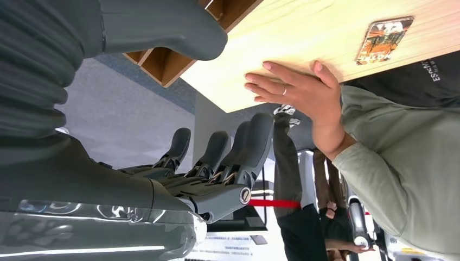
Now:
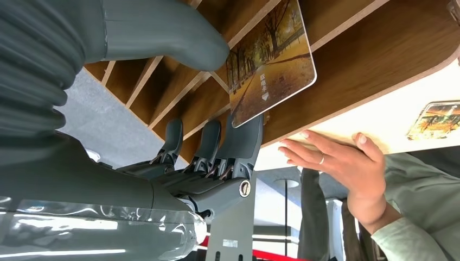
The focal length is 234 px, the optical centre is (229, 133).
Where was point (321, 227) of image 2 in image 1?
[294, 173]
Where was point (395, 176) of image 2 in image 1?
[353, 112]
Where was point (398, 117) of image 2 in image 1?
[347, 41]
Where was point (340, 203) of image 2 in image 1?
[312, 153]
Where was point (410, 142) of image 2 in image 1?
[360, 66]
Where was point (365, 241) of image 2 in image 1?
[334, 184]
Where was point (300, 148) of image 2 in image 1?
[265, 81]
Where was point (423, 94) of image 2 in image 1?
[366, 14]
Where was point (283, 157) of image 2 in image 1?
[250, 93]
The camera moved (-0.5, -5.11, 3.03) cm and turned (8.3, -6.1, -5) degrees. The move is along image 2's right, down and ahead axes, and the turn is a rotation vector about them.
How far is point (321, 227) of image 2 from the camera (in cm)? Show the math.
Match in image 1: (294, 173)
Lens distortion: small
Corrected for the turn = (294, 173) rotated by (-8.3, 6.1, 5) degrees = (319, 218)
Parallax in y = 218 - 227 = -9 px, too small to triangulate
Depth ~ 176.7 cm
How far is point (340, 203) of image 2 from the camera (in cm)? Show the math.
Match in image 1: (312, 153)
Lens distortion: small
Corrected for the turn = (312, 153) rotated by (-8.3, 6.1, 5) degrees = (340, 198)
Parallax in y = 198 - 203 = -5 px, too small to triangulate
Depth ~ 327.9 cm
